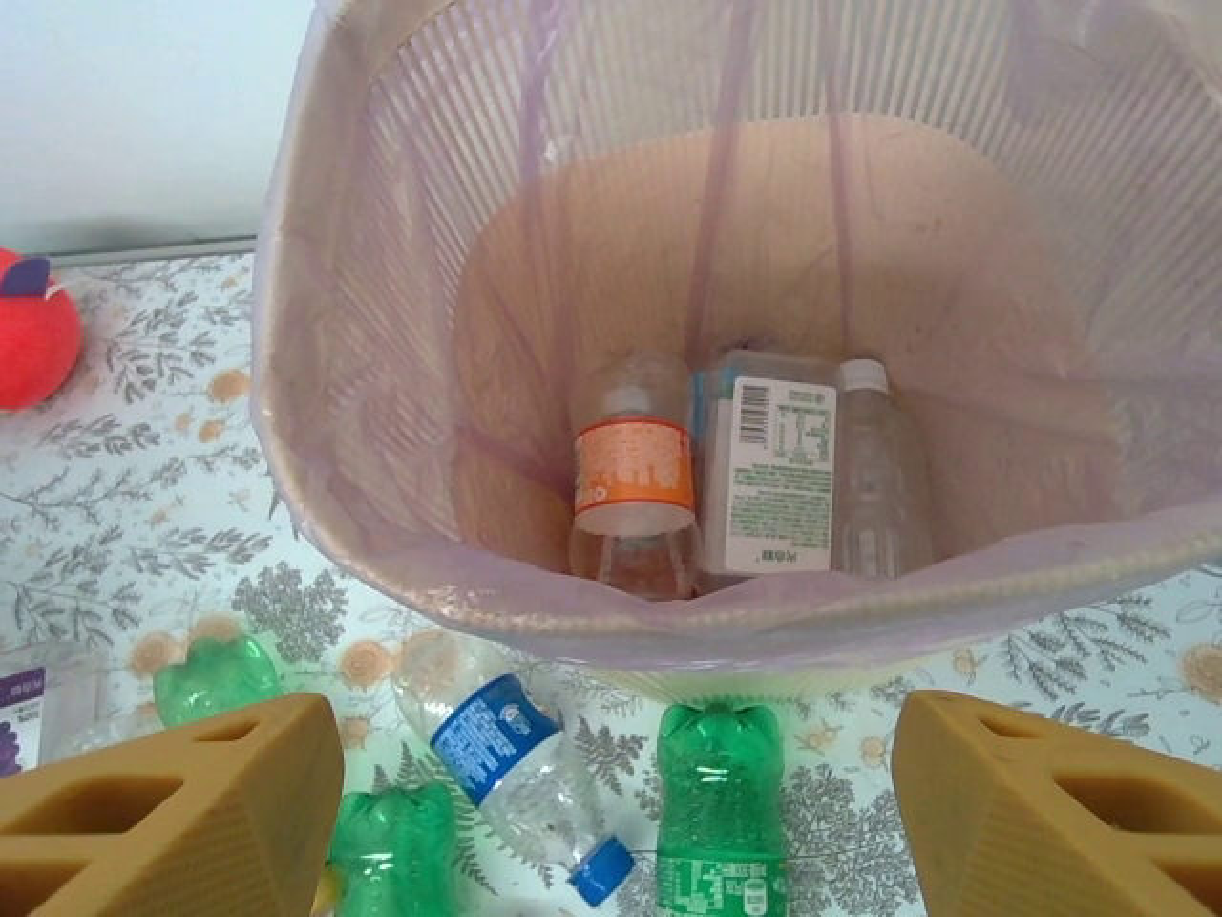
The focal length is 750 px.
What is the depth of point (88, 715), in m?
0.467
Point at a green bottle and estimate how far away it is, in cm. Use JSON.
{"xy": [718, 753], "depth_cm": 35.8}
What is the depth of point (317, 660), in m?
0.462
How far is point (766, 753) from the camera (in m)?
0.361
